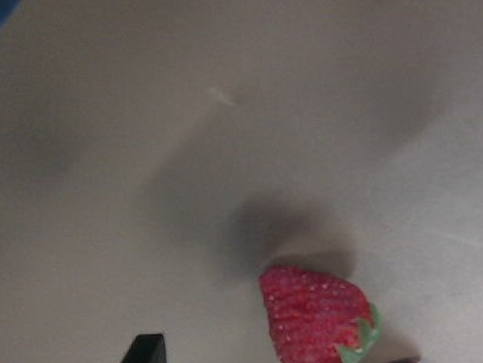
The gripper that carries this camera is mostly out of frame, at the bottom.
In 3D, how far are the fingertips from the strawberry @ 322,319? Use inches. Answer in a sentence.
That's about 0.8 inches.
